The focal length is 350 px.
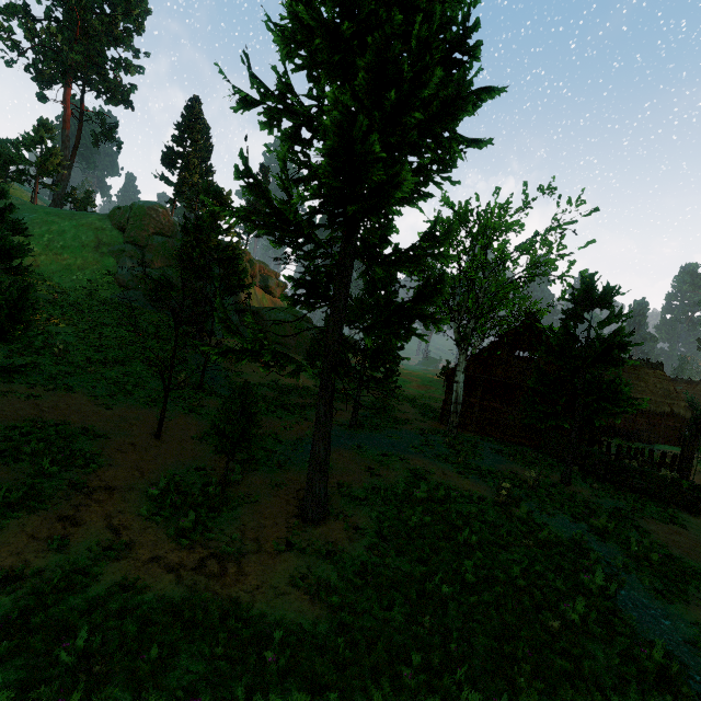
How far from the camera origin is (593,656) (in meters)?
6.82

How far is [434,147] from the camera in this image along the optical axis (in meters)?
8.41

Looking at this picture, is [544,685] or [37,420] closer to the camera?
[544,685]

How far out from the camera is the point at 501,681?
20.3ft

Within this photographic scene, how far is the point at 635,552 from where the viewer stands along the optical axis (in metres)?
9.90

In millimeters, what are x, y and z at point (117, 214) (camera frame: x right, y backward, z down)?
(-23740, -35750, -13909)

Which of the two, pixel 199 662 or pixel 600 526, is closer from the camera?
pixel 199 662

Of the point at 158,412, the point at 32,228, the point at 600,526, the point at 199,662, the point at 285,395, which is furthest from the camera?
the point at 32,228

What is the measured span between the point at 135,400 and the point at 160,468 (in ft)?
20.3

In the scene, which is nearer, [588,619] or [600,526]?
[588,619]

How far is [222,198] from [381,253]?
54.6ft

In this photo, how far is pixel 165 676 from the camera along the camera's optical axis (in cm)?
566

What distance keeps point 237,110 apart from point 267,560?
12.1m

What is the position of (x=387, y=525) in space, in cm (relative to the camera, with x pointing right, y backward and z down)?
(108, -1034, 516)

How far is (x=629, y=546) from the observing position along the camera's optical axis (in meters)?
10.4

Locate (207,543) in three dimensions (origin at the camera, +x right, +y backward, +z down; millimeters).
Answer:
(-3670, -9000, 4964)

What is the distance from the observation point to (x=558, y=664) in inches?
257

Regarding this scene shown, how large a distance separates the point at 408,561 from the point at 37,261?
3755cm

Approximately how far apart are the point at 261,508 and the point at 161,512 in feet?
9.26

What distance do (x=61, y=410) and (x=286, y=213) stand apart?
42.7 feet

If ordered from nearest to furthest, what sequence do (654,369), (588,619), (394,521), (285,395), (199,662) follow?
1. (199,662)
2. (588,619)
3. (394,521)
4. (285,395)
5. (654,369)

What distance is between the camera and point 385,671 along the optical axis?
6312 mm

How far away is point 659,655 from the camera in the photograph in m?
6.48
